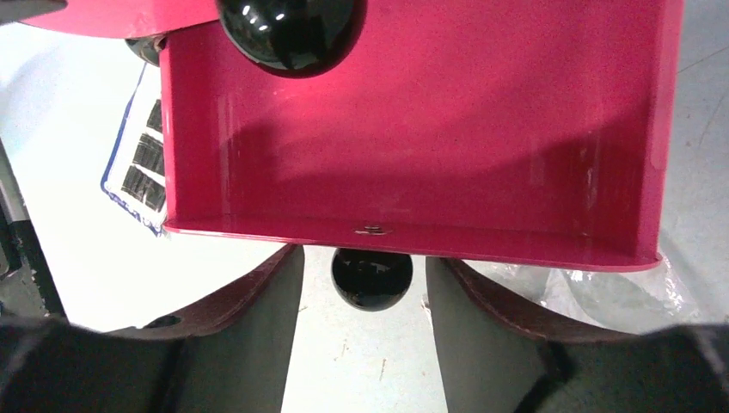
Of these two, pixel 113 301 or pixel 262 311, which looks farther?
pixel 113 301

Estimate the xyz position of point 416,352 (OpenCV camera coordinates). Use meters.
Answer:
(0.031, 0.091, 0.231)

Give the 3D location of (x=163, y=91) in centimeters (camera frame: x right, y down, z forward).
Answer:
(-8.1, -4.6, 14.7)

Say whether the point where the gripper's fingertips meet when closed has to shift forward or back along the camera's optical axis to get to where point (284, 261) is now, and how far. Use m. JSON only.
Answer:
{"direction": "back", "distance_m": 0.033}

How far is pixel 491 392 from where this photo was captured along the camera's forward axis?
72 millimetres

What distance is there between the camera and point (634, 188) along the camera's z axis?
10.1 cm

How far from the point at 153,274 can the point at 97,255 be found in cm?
6.5

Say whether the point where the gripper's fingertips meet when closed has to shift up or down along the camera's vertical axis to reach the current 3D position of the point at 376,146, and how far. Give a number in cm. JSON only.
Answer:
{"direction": "up", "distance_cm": 4.2}

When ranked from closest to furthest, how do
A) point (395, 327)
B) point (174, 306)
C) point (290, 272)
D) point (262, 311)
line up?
point (262, 311)
point (290, 272)
point (395, 327)
point (174, 306)

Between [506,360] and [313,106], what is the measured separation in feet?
0.42

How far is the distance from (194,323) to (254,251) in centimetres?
20.0

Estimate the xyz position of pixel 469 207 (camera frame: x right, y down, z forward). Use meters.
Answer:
(0.039, 0.000, 0.141)

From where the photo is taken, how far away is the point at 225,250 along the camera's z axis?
0.893 feet

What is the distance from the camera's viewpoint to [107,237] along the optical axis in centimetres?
31.1

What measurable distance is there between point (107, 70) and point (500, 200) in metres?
0.32

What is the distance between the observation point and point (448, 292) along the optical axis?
0.11 metres

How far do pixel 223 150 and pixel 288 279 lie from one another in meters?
0.08

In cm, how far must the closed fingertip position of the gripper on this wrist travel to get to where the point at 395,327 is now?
10.5

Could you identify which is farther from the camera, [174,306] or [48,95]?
[48,95]

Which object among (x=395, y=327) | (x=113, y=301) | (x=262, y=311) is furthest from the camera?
(x=113, y=301)

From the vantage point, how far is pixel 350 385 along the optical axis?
0.25m

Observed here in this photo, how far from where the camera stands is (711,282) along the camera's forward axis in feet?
0.59

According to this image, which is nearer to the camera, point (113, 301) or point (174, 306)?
point (174, 306)

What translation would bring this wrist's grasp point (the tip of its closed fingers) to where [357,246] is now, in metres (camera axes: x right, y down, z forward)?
(-0.002, -0.004, -0.026)

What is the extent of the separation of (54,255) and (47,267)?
0.059 ft

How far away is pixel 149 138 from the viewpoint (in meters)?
0.28

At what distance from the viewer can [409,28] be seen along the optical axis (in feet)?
0.47
